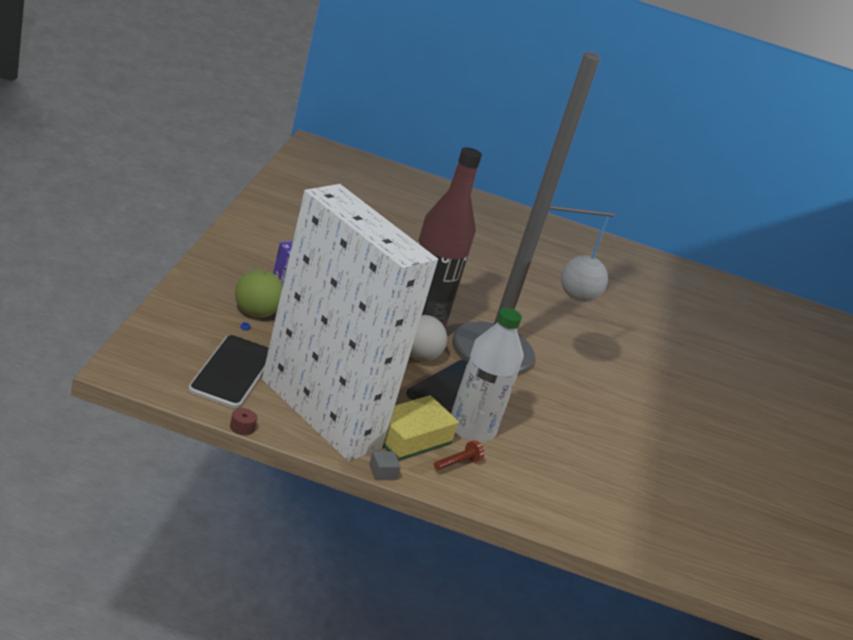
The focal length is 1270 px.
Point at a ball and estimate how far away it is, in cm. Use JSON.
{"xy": [428, 340], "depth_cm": 180.3}
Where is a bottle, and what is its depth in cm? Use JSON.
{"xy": [489, 379], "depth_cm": 166.1}
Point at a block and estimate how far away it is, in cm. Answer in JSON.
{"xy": [385, 466], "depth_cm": 158.3}
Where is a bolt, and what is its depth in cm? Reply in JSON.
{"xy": [469, 453], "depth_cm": 165.6}
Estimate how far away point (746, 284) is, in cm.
233.6
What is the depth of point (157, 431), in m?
2.627
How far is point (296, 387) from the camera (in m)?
1.655
